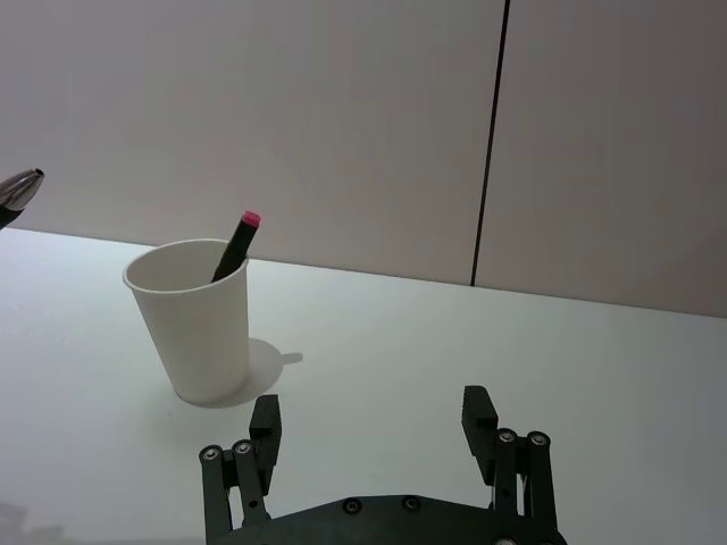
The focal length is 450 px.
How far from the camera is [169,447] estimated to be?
1.037 feet

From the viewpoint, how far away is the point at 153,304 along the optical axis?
293 mm

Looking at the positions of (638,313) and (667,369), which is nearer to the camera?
(667,369)

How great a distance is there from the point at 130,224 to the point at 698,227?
654 mm

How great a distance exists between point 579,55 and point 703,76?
95 millimetres

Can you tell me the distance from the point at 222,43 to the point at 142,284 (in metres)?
0.277

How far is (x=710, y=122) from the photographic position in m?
0.367

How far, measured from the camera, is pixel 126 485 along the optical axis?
0.290m

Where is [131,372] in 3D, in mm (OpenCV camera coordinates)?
(-198, 87, 385)

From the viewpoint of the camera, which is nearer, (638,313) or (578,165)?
(578,165)

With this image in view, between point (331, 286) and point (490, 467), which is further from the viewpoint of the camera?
point (331, 286)

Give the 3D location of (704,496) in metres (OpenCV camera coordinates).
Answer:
(0.214, 0.139, 0.276)

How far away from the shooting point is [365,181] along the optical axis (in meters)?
0.484

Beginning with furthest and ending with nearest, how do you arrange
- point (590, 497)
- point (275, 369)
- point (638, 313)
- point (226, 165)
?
1. point (226, 165)
2. point (638, 313)
3. point (275, 369)
4. point (590, 497)

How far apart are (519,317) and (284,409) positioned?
9.83 inches

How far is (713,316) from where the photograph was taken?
44.4 cm

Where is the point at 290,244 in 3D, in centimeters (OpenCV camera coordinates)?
(-8.6, -3.5, 54.9)

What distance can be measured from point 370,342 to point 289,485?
0.521 feet

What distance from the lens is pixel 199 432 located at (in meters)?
0.328

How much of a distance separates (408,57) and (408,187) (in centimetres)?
12.6

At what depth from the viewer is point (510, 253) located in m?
0.476

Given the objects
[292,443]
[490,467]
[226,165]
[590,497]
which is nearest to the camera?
[490,467]

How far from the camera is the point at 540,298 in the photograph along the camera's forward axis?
1.567 ft
